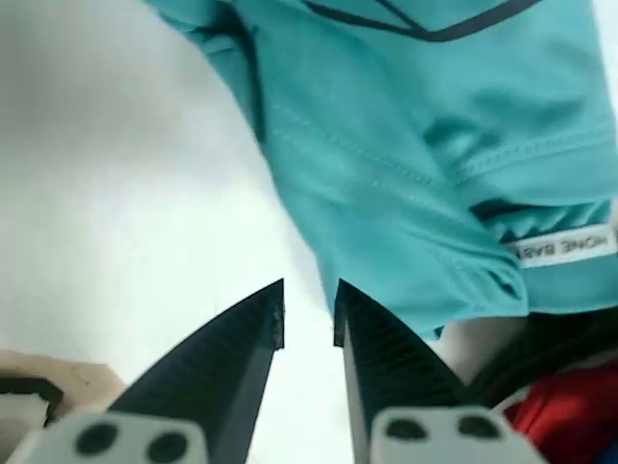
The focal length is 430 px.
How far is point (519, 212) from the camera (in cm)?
15.1
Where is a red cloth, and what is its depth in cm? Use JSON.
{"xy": [570, 407], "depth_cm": 14.6}
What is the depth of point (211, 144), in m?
0.165
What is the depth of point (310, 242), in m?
0.166
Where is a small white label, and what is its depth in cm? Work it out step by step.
Position in the image: (565, 246)
Edge pixels: (560, 231), (565, 262)
Apparent size = √((565 - 560)² + (262 - 231)²) = 31 px
Actual size ≈ 1.1 cm
Depth = focal length × actual size / apparent size = 430 × 1.1 / 31 = 15.3 cm
